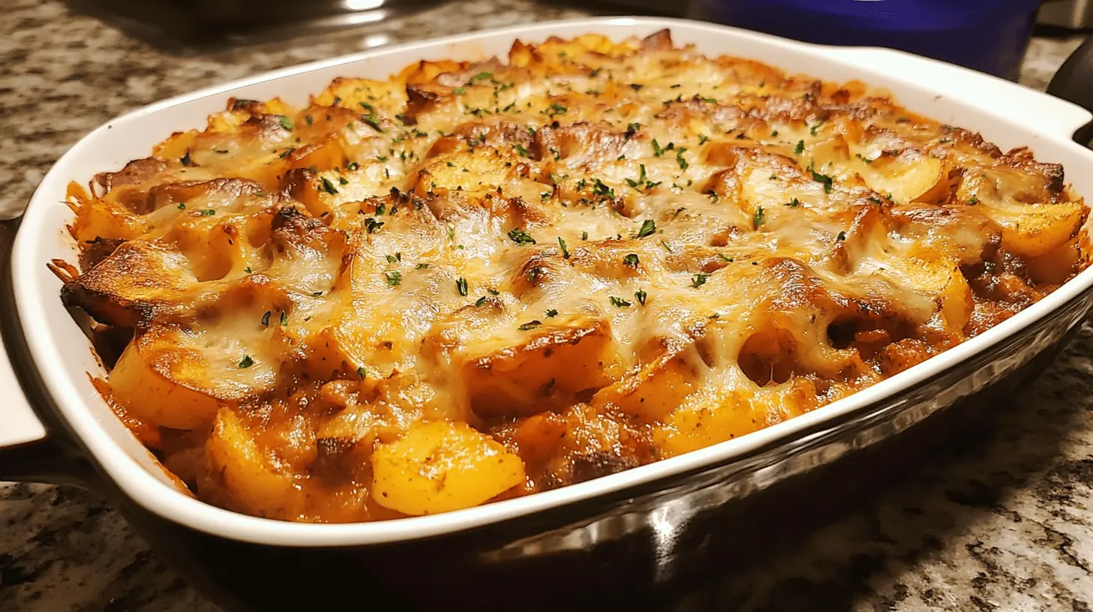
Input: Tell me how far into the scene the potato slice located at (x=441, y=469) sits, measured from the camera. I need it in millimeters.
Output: about 298 mm
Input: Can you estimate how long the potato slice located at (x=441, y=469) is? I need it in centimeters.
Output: about 4.1 cm
